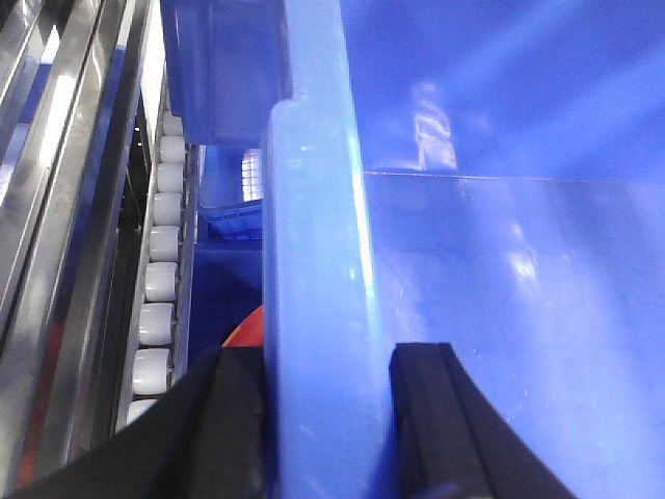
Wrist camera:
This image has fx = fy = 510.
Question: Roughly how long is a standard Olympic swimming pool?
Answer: 50 metres

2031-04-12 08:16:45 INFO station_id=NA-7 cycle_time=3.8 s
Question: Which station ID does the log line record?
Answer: The station ID recorded is NA-7.

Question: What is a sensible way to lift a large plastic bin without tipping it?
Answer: Grip opposite sides and keep it level

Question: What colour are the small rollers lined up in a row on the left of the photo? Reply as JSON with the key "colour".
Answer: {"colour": "white"}

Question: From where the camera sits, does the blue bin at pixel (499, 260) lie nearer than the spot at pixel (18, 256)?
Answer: yes

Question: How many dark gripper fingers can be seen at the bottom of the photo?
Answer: Two fingers

